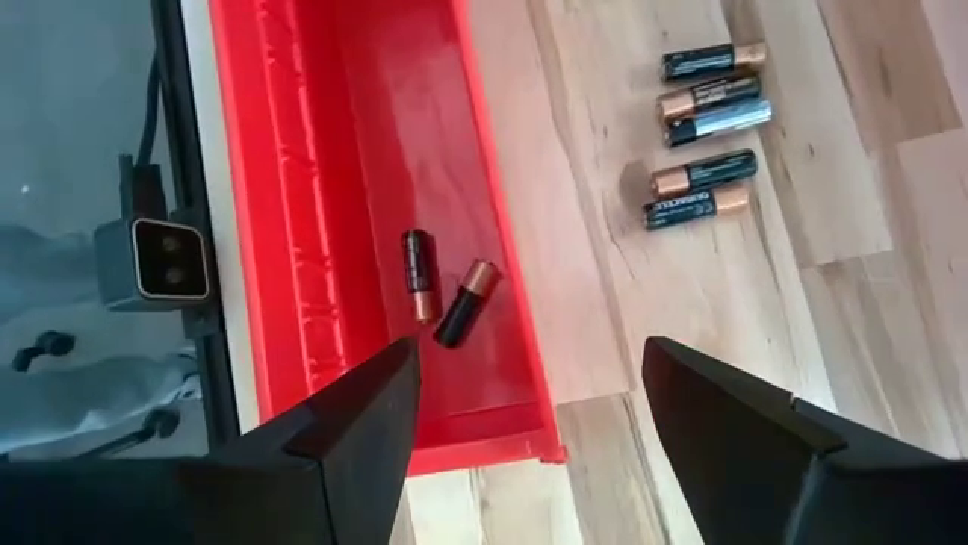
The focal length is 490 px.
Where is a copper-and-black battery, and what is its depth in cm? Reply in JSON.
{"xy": [711, 173], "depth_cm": 24.0}
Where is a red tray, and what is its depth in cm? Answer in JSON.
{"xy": [365, 164], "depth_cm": 28.5}
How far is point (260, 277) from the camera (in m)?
0.18
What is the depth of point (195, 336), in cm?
29.2
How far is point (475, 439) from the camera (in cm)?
21.0
